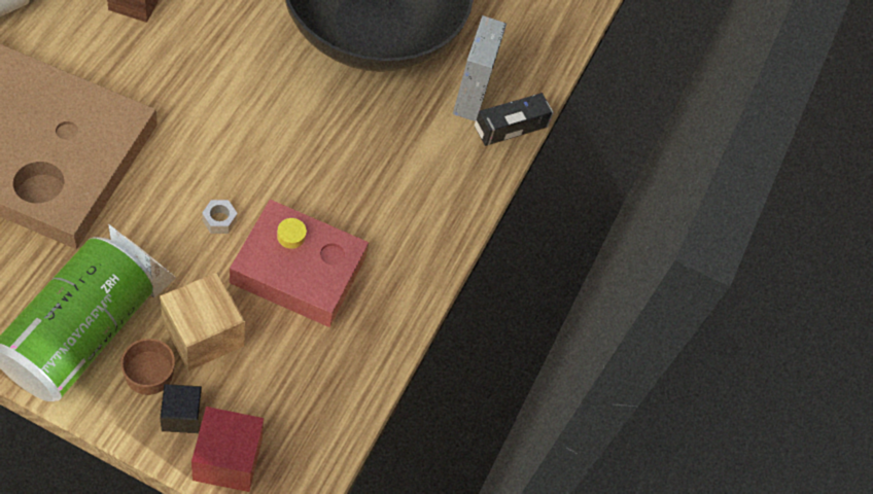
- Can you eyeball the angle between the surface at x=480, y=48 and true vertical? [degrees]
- 90 degrees.
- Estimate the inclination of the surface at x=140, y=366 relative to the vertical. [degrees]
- 90 degrees.
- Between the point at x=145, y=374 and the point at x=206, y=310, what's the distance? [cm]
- 7.5 cm.
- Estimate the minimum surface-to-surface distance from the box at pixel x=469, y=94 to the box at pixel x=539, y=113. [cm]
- 0.4 cm.
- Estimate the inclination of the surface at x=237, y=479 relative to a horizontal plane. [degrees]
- 90 degrees.
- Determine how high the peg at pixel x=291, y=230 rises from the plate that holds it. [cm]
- 1.0 cm.
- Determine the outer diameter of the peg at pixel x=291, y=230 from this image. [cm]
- 2.4 cm.
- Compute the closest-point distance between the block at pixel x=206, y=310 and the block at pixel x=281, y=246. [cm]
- 1.7 cm.
